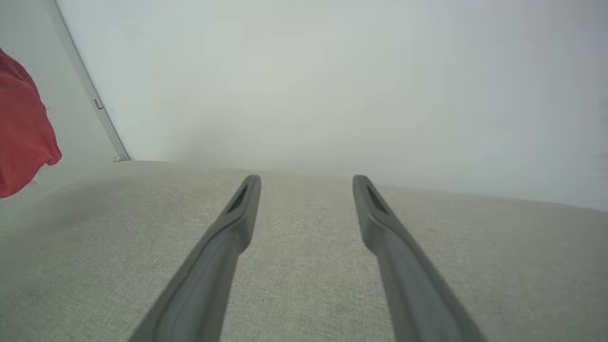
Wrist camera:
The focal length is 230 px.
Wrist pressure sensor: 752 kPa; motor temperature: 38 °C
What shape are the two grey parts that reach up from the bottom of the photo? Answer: They are long and narrow, tapering toward their rounded tips.
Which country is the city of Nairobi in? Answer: Kenya
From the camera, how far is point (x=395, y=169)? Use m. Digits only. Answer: 0.569
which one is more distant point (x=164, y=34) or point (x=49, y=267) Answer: point (x=164, y=34)
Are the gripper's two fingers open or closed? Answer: The gripper's fingers are open, with a gap between them.
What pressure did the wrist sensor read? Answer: The wrist pressure sensor read 752 kPa.
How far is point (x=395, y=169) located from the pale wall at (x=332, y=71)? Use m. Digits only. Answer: 0.276
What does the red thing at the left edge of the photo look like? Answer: It looks like a piece of red cloth, only partly in view.
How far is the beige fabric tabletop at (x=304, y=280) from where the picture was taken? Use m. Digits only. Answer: 0.241
